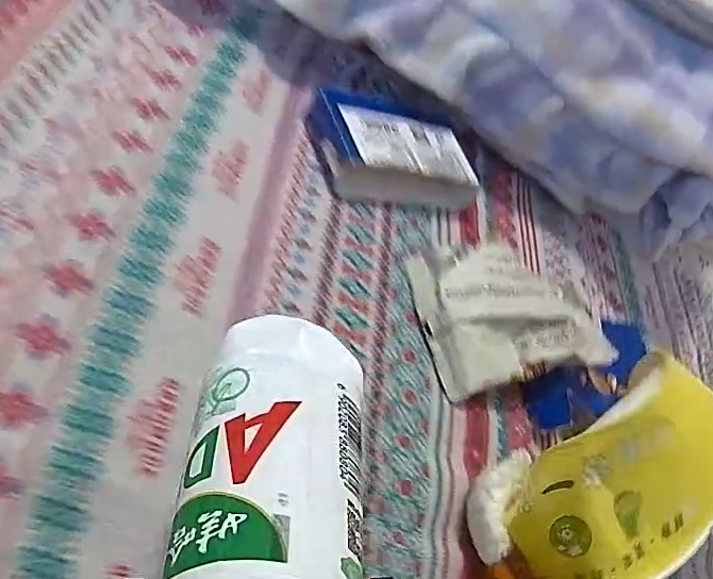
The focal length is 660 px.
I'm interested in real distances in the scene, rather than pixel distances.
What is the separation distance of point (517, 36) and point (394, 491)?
27.3 centimetres

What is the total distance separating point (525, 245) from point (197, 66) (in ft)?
0.741

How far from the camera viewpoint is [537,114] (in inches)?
15.42

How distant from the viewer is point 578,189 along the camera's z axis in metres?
0.430

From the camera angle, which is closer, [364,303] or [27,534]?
[27,534]

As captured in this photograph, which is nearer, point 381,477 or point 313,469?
point 313,469

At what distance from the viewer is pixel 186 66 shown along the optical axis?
346 millimetres

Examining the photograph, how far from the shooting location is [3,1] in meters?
0.309

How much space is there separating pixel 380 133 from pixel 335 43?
9.2 cm

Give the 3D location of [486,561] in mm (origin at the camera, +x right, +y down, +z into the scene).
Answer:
(57, 110, 252)

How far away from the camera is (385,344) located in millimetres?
299

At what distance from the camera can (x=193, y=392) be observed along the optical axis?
0.770 ft

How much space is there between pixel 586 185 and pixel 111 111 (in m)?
0.299

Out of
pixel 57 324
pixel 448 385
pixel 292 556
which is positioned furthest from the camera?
pixel 448 385

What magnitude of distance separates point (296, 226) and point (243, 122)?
0.072 metres

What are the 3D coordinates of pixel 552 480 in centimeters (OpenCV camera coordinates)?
(7.9, 7.1, 24.1)

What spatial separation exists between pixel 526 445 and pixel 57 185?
9.82 inches

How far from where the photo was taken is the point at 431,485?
0.875ft

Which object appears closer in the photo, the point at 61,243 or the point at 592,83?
the point at 61,243

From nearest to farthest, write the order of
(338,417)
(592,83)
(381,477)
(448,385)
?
(338,417)
(381,477)
(448,385)
(592,83)

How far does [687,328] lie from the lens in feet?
1.607

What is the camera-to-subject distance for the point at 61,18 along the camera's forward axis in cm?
32.2

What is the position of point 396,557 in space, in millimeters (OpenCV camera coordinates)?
(17, 103, 238)
